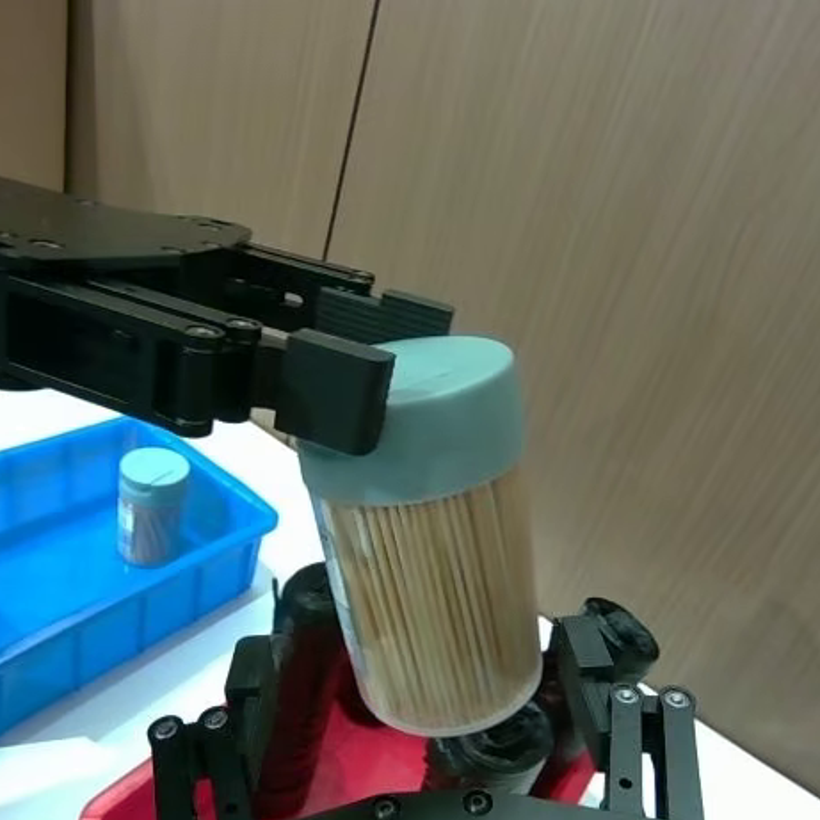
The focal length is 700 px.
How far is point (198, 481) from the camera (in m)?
0.557
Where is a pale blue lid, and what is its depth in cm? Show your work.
Pixel: (152, 472)
Opposite edges: (121, 471), (186, 481)
Size in the image = √((186 - 121)² + (481 - 471)²) = 66 px
Real size ≈ 4.6 cm
Distance from the camera = focal length × real size / size in the image = 700 × 4.6 / 66 = 48.8 cm
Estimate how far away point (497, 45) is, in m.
0.513
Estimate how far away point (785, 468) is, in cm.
47.6
